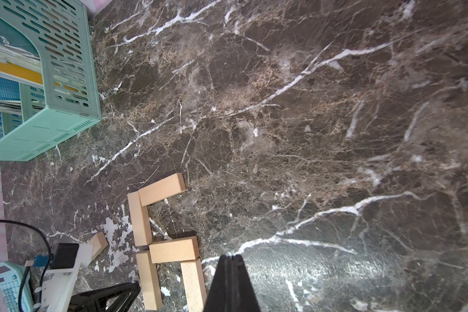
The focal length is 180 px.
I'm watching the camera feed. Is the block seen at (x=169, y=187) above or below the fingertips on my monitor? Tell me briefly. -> In the image, the block seen at (x=169, y=187) is above the fingertips.
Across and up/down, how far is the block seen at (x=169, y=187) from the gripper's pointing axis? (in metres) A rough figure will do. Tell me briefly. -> It's 0.10 metres left and 0.08 metres down.
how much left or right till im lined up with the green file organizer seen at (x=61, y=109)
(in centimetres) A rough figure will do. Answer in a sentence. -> Relative to the jaws, the side-to-side position of the green file organizer seen at (x=61, y=109) is 30 centimetres left.
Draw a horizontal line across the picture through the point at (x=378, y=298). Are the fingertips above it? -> Yes.
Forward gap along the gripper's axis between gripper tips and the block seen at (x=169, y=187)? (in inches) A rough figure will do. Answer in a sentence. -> In the pointing direction, the distance still to close between the jaws and the block seen at (x=169, y=187) is 7 inches.
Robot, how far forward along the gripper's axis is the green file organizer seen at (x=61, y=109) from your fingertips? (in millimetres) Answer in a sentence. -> Moving straight along its axis, the tool tip reaches the level of the green file organizer seen at (x=61, y=109) after 260 millimetres.
